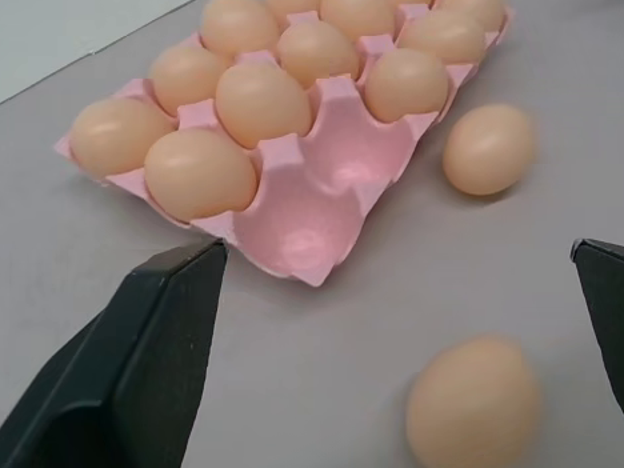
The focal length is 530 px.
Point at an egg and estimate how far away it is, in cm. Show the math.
Location: (474, 407)
Edge pixels: (407, 437), (536, 382)
Span in the image = √((536 - 407)² + (437 - 382)²) = 140 px
Physical span ≈ 4.0 cm
Distance from the camera = focal length · physical span / span in the image = 530 · 4.0 / 140 = 15.1 cm
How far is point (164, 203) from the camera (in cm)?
19.6
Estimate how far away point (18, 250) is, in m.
0.204
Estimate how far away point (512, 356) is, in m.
0.149
